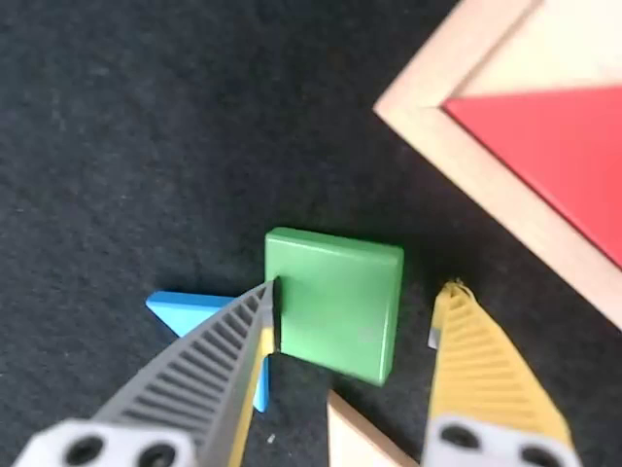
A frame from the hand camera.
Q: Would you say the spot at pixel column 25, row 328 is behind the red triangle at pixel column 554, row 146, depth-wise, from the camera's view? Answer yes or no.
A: Yes.
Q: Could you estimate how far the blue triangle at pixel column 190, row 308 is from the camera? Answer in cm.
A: 11.6 centimetres or so.
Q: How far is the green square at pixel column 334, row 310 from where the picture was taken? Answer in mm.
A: The depth is 112 millimetres.
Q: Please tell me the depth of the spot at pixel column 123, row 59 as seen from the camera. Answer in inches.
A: Roughly 3.9 inches.
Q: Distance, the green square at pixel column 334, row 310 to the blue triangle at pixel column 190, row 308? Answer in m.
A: Just about 0.038 metres.
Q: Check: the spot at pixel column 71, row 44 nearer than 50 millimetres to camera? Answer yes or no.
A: No.
